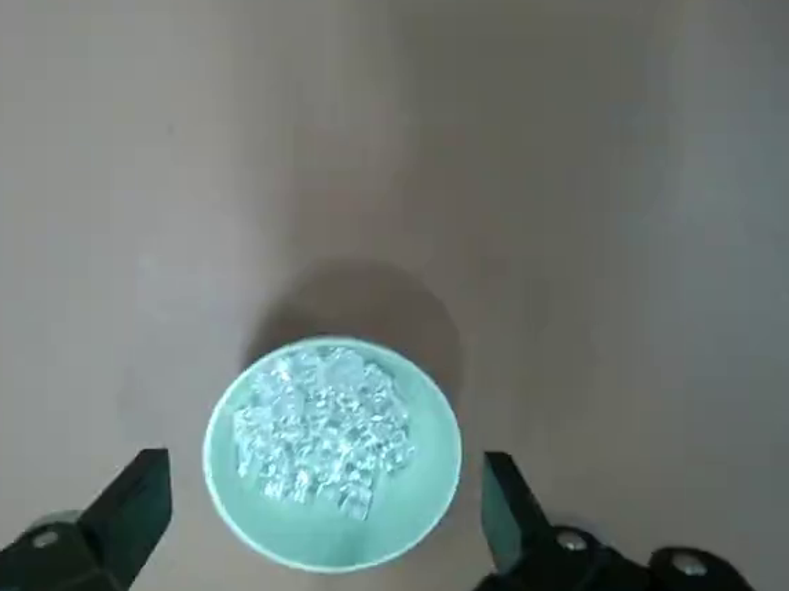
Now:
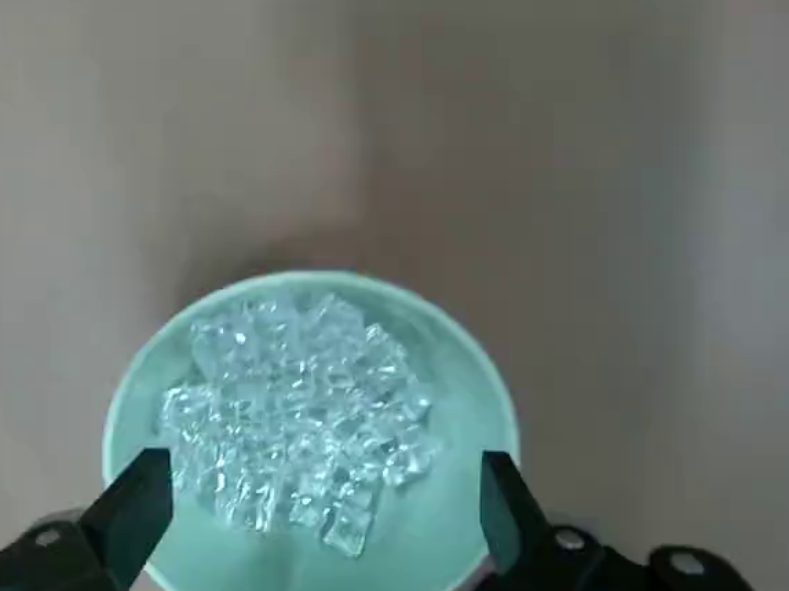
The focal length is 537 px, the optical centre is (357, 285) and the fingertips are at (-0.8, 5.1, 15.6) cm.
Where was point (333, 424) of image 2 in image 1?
[345, 431]
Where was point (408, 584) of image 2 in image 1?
[392, 537]
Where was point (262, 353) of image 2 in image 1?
[298, 386]
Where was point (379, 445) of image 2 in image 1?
[376, 445]
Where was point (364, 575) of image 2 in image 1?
[368, 530]
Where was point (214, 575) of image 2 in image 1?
[267, 533]
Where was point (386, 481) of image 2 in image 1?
[381, 469]
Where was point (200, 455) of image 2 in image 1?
[258, 452]
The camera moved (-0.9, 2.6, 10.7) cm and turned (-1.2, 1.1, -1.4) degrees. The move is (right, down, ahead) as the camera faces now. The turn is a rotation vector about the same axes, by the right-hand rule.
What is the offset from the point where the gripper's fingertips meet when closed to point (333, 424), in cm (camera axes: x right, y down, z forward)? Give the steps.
In image 1: (345, 431)
Lens distortion: small
Without the rotation = (345, 431) rotated by (1.2, -1.1, 1.4) degrees = (331, 419)
Parallax in y = 419 - 424 = -5 px, too small to triangulate
Depth: about 20.8 cm
Right of the camera = (x - centre x) * depth / focal length = (333 - 357) * 20.8 / 537 = -0.9 cm
Down from the camera = (y - centre y) * depth / focal length = (424 - 285) * 20.8 / 537 = 5.4 cm
From the fingertips = (right, down, depth) - fingertips = (-0.9, 5.4, 20.8) - (-0.8, 5.1, 15.6) = (-0.1, 0.3, 5.2) cm
Between the fingers? no
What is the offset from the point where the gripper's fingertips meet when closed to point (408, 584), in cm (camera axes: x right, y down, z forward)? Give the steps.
In image 1: (392, 537)
Lens distortion: small
Without the rotation = (392, 537) rotated by (1.2, -1.1, 1.4) degrees = (375, 524)
Parallax in y = 524 - 584 = -60 px
Pixels from centre = 524 - 285 = 239 px
Depth = (focal length * move down - pixels from centre * move ahead) / parallax = (537 * 2.6 - 239 * 10.7) / (-60) = (1396.2 - 2557.3) / (-60) = -1161.1 / (-60) = 19.4 cm
Right of the camera: about 1.8 cm
Down from the camera: about 11.0 cm
From the fingertips = (right, down, depth) - fingertips = (1.8, 11.0, 19.4) - (-0.8, 5.1, 15.6) = (2.6, 5.9, 3.8) cm
Between the fingers? no
